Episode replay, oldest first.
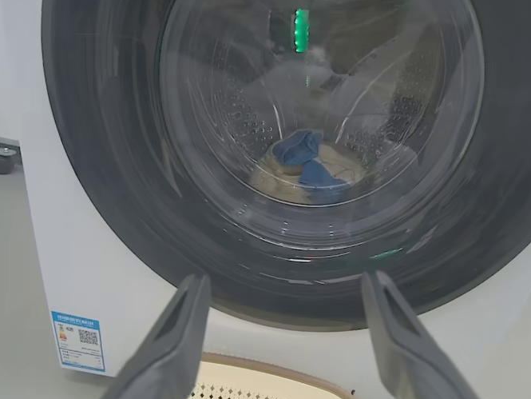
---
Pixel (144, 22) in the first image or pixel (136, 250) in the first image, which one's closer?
Pixel (144, 22) in the first image
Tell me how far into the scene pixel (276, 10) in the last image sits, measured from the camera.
0.312 m
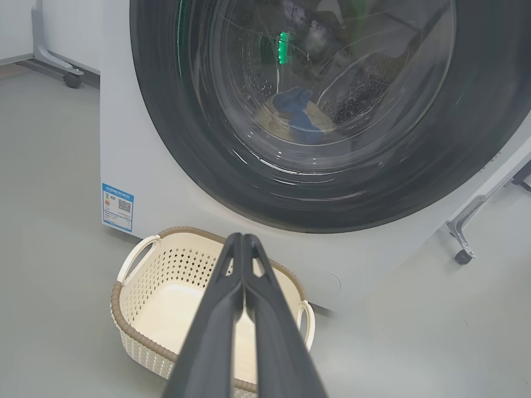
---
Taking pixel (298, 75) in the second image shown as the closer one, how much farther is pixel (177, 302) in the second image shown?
0.163 m
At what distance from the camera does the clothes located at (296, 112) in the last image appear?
0.371 m
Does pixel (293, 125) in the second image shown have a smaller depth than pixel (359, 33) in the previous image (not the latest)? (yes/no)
No
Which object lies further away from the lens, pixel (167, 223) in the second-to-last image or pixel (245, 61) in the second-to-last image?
Pixel (167, 223) in the second-to-last image
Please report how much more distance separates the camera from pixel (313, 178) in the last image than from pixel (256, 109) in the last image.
0.061 m
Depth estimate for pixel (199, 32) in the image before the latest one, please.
0.320 m
